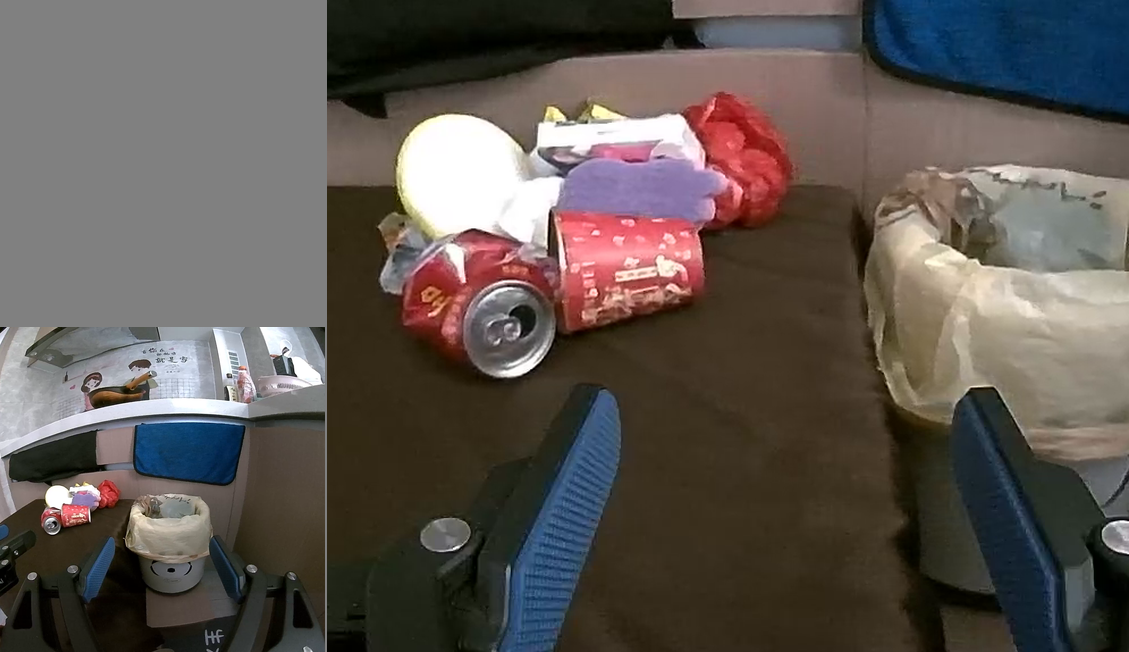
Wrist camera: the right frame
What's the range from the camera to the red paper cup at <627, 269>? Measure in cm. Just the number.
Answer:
37.7
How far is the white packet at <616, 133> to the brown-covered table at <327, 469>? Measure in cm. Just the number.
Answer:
27.8
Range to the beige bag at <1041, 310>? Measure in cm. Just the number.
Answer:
35.1
